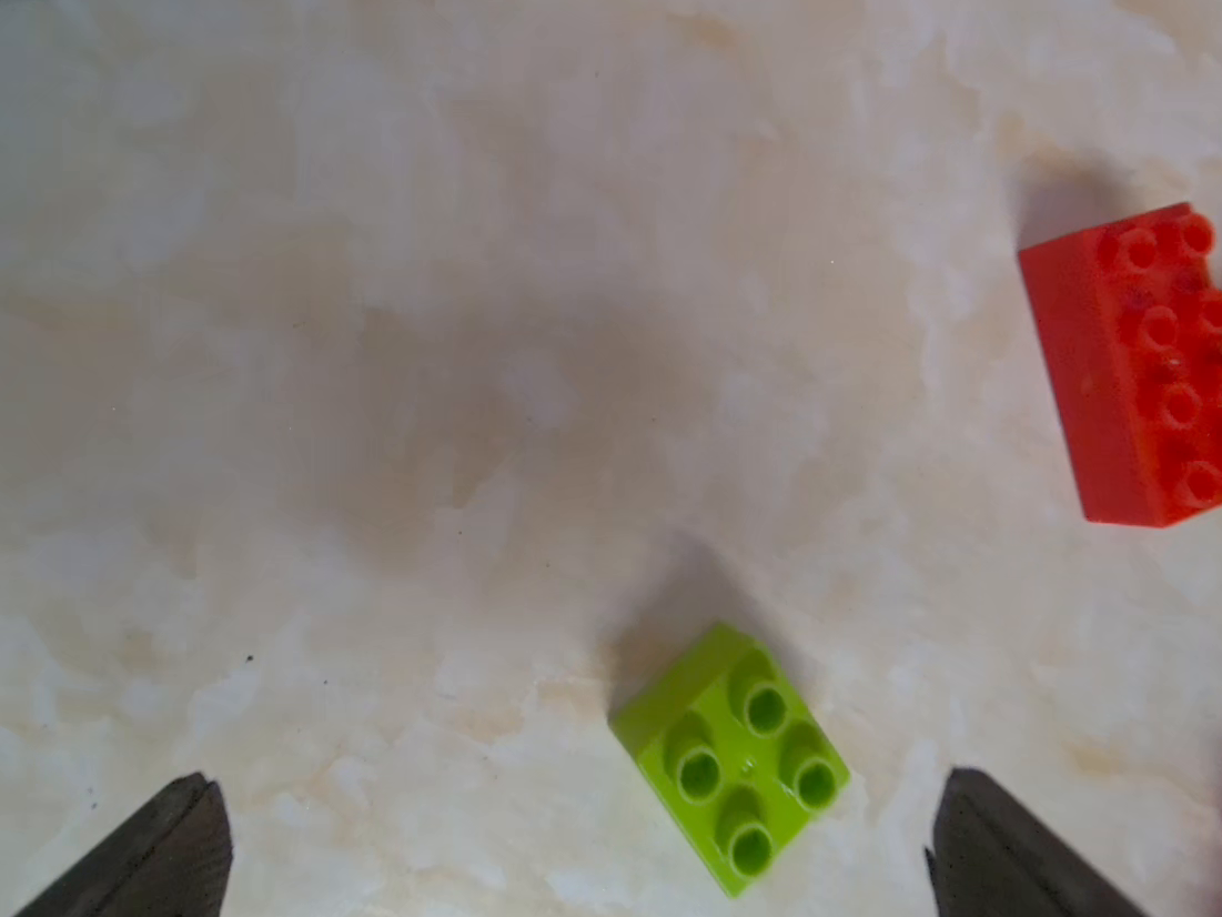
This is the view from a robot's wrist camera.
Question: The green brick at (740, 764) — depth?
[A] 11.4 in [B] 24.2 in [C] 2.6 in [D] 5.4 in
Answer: D

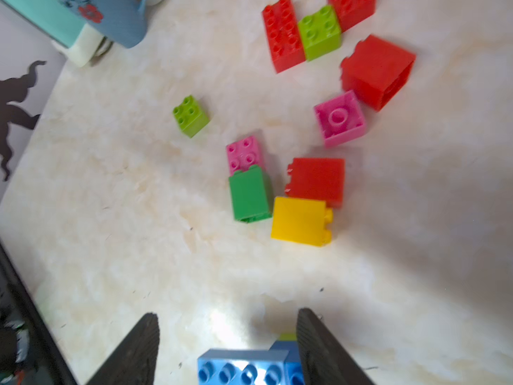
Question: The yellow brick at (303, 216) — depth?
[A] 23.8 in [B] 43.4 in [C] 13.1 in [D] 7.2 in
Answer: D

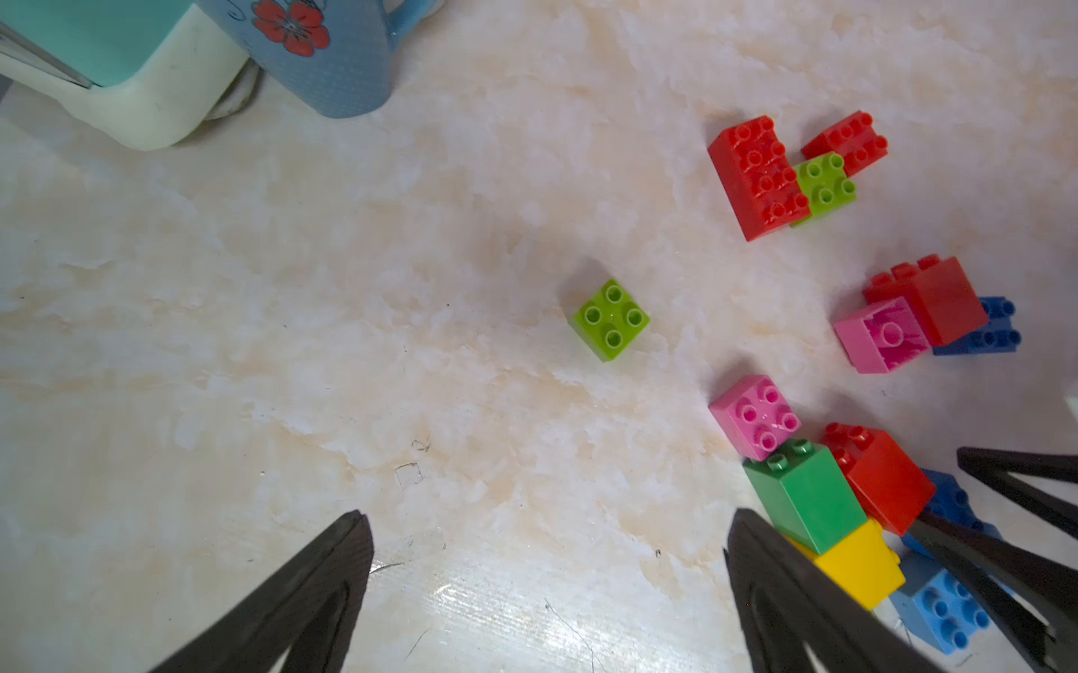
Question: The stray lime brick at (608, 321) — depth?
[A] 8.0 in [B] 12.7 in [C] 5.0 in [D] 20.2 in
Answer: A

